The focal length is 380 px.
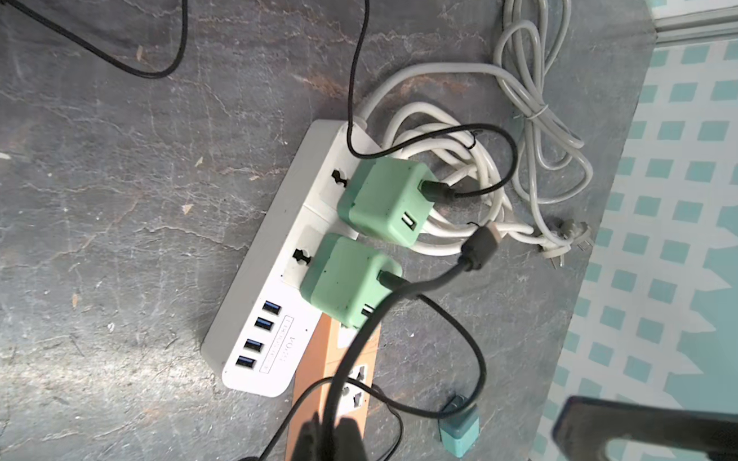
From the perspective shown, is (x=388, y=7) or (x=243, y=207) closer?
(x=243, y=207)

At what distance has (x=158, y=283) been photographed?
0.189m

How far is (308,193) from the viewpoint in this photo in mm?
211

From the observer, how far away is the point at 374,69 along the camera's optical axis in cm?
26.7

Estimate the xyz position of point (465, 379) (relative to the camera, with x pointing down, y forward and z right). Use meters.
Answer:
(0.160, 0.448, 0.108)

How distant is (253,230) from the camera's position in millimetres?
223

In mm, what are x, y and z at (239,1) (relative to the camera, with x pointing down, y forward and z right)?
(-112, 192, -69)

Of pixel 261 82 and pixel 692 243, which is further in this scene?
pixel 692 243

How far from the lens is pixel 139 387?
7.52 inches

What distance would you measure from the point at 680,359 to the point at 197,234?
2.337 ft

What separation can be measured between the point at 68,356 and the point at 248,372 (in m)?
0.088

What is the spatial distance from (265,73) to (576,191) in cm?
37.0

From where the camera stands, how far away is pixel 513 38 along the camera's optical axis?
362 mm

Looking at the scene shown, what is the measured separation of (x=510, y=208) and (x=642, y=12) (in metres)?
0.452

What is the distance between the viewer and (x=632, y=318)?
0.664 meters

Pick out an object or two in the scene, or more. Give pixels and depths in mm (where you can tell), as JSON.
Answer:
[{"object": "white power strip", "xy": [278, 270], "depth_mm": 206}, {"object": "thin black charging lead", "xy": [372, 317]}]

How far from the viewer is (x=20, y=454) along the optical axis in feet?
0.519

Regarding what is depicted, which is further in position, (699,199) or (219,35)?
(699,199)
